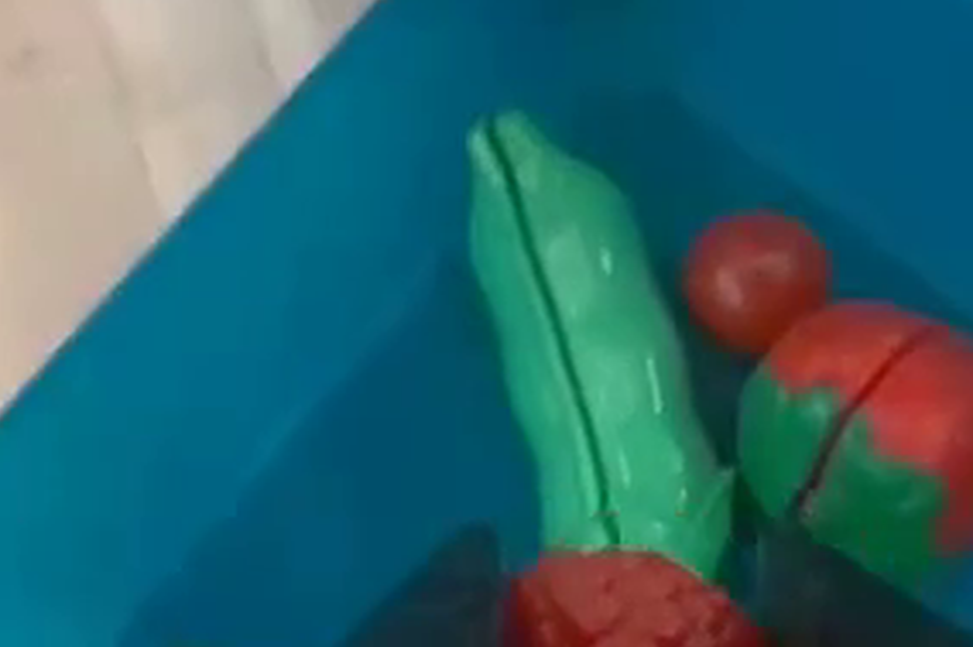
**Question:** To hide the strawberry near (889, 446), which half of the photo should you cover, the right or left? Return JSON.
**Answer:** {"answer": "right"}

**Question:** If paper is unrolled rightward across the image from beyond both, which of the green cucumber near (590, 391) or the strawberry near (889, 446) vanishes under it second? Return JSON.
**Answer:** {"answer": "the strawberry"}

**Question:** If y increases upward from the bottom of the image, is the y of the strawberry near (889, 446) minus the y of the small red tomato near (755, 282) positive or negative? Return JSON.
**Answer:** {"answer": "negative"}

